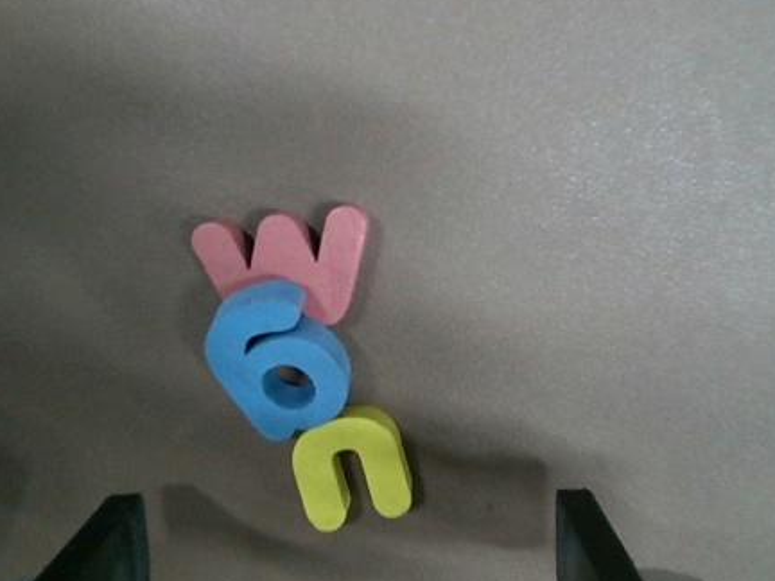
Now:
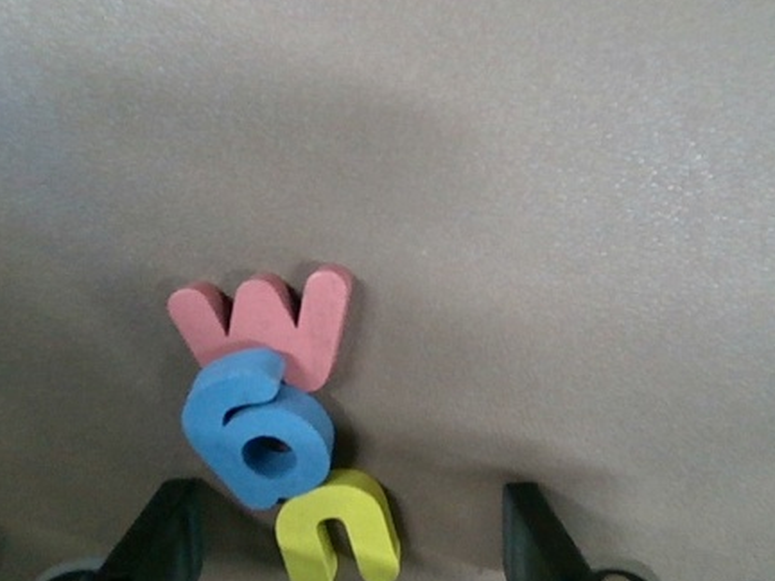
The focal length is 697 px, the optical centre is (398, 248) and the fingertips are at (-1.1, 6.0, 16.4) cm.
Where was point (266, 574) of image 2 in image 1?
[278, 524]
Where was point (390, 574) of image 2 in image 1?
[402, 505]
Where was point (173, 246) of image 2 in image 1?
[195, 185]
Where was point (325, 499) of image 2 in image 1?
[341, 430]
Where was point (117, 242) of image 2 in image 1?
[142, 180]
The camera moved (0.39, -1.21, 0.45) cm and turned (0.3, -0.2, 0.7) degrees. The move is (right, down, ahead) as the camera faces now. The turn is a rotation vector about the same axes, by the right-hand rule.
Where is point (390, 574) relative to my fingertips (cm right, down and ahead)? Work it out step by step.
In image 1: (402, 505)
Lens distortion: small
Corrected for the turn = (402, 505) rotated by (-0.3, 0.2, -0.7) degrees = (408, 509)
Disparity in y = 509 − 574 = -65 px
Pixels from centre = 509 − 248 = 261 px
Depth = (focal length × move down − pixels from centre × move ahead) ÷ disparity = (697 × (-1.21) − 261 × 0.45) ÷ (-65) = (-843.37 − 117.45) ÷ (-65) = -960.82 ÷ (-65) = 14.8 cm
Right of the camera = (x − centre x) × depth ÷ focal length = (390 − 398) × 14.8 ÷ 697 = -0.2 cm
Down from the camera = (y − centre y) × depth ÷ focal length = (574 − 248) × 14.8 ÷ 697 = 6.9 cm
From the fingertips = (right, down, depth) − fingertips = (-0.2, 6.9, 14.8) − (-1.1, 6.0, 16.4) = (0.9, 0.9, -1.6) cm
Would the fingertips close on that exact spot? yes
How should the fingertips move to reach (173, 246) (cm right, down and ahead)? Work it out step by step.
In image 1: (195, 185)
Lens distortion: small
Corrected for the turn = (195, 185) rotated by (-0.3, 0.2, -0.7) degrees = (197, 191)
Disparity in y = 191 − 246 = -55 px
Pixels from centre = 191 − 248 = -57 px
Depth = (focal length × move down − pixels from centre × move ahead) ÷ disparity = (697 × (-1.21) − (-57) × 0.45) ÷ (-55) = (-843.37 − (-25.65)) ÷ (-55) = -817.72 ÷ (-55) = 14.9 cm
Right of the camera = (x − centre x) × depth ÷ focal length = (173 − 398) × 14.9 ÷ 697 = -4.8 cm
Down from the camera = (y − centre y) × depth ÷ focal length = (246 − 248) × 14.9 ÷ 697 = 0.0 cm
From the fingertips = (right, down, depth) − fingertips = (-4.8, 0.0, 14.9) − (-1.1, 6.0, 16.4) = (-3.7, -6.0, -1.5) cm
Would the fingertips close on that exact spot? no
